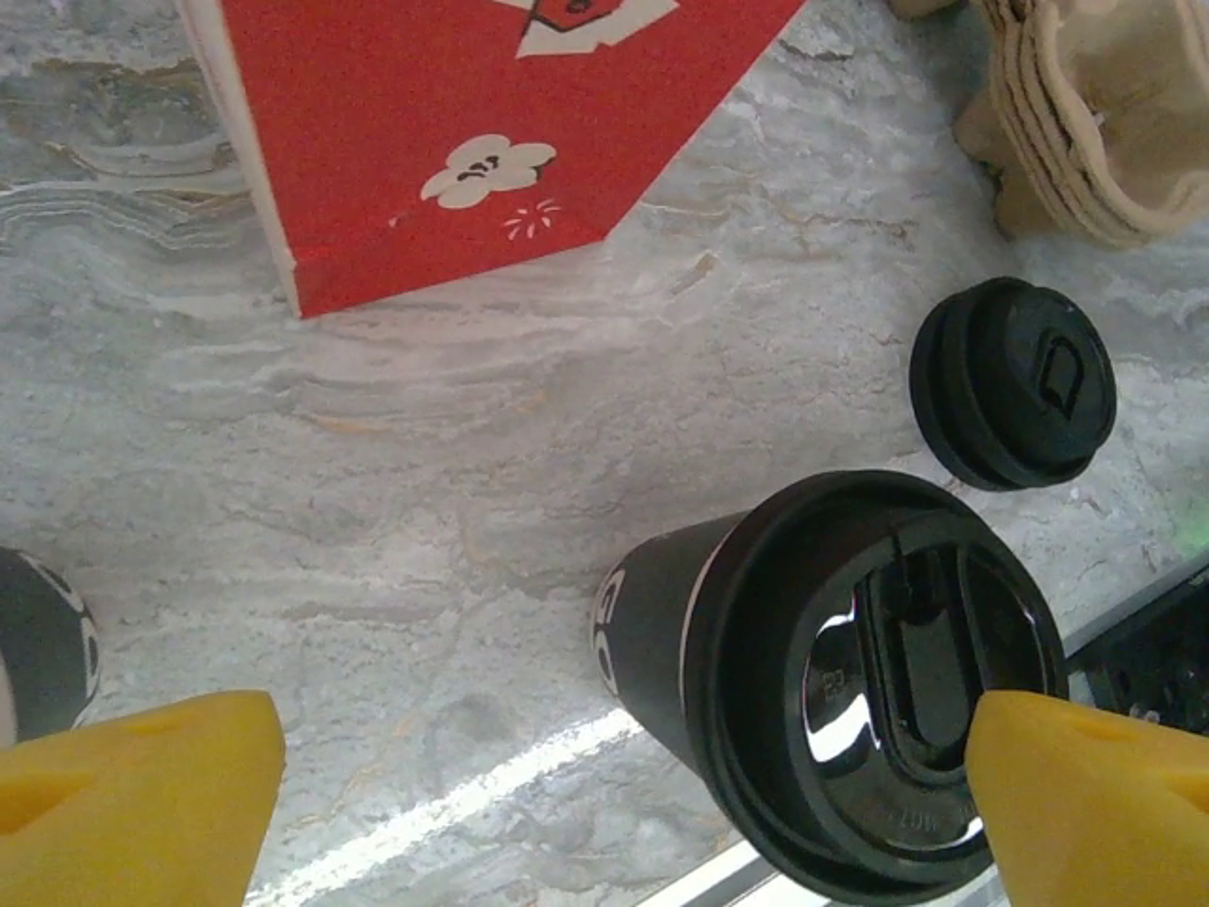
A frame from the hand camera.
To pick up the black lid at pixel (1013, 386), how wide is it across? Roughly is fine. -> Roughly 9 centimeters
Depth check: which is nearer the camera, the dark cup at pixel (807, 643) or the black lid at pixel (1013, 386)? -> The dark cup
